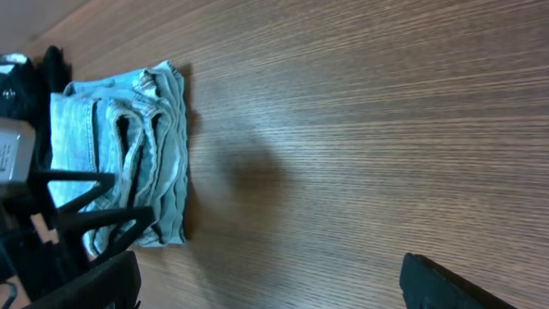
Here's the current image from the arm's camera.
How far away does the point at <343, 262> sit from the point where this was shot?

about 217 millimeters

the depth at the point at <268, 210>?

about 257 millimeters

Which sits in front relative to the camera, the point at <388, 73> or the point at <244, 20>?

the point at <388, 73>

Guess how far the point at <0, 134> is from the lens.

about 203 millimeters

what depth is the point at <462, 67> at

about 179 millimeters

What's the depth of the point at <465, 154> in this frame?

about 177 millimeters

